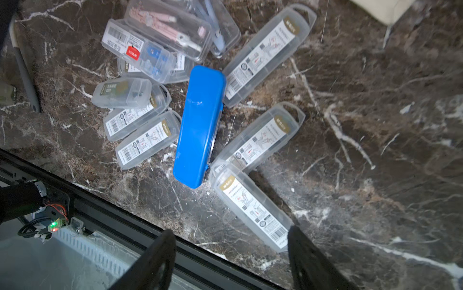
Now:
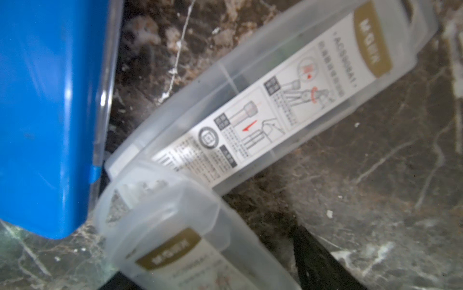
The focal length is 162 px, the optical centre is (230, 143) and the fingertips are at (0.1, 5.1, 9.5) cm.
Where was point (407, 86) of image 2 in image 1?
[314, 135]
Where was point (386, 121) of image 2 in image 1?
[309, 149]
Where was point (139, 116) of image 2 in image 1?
[218, 150]
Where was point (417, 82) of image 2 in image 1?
[318, 133]
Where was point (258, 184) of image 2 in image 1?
[259, 175]
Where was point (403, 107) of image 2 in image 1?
[315, 143]
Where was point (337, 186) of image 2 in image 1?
[293, 176]
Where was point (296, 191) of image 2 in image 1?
[275, 178]
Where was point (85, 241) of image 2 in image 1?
[196, 196]
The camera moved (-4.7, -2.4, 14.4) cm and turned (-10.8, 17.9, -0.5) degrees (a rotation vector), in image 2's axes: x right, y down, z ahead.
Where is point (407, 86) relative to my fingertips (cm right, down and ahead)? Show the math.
Same point in image 1: (314, 135)
Lens distortion: small
Corrected for the turn = (314, 135) rotated by (10.8, -17.9, 0.5) degrees = (258, 106)
Shift in x = 258 − 407 = -149 px
Pixels from centre = 258 − 230 = 28 px
Depth = (focal length × move right − pixels from centre × move ahead) ÷ shift = (162 × (-4.7) − 28 × 14.4) ÷ (-149) = (-761.4 − 403.2) ÷ (-149) = -1164.6 ÷ (-149) = 7.8 cm
Right of the camera = (x − centre x) × depth ÷ focal length = (407 − 230) × 7.8 ÷ 162 = 8.5 cm
Down from the camera = (y − centre y) × depth ÷ focal length = (86 − 143) × 7.8 ÷ 162 = -2.7 cm
From the fingertips = (right, down, depth) − fingertips = (8.5, -2.7, 7.8) − (0.1, 5.1, 9.5) = (8.4, -7.8, -1.7) cm
If I closed now, would that point be between the fingertips? no
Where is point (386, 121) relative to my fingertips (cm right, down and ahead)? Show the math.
Same point in image 1: (309, 149)
Lens distortion: small
Corrected for the turn = (309, 149) rotated by (10.8, -17.9, 0.5) degrees = (253, 119)
Shift in x = 253 − 386 = -133 px
Pixels from centre = 253 − 230 = 23 px
Depth = (focal length × move right − pixels from centre × move ahead) ÷ shift = (162 × (-4.7) − 23 × 14.4) ÷ (-133) = (-761.4 − 331.2) ÷ (-133) = -1092.6 ÷ (-133) = 8.2 cm
Right of the camera = (x − centre x) × depth ÷ focal length = (386 − 230) × 8.2 ÷ 162 = 7.9 cm
Down from the camera = (y − centre y) × depth ÷ focal length = (121 − 143) × 8.2 ÷ 162 = -1.1 cm
From the fingertips = (right, down, depth) − fingertips = (7.9, -1.1, 8.2) − (0.1, 5.1, 9.5) = (7.8, -6.2, -1.3) cm
If I closed now, would that point be between the fingertips? no
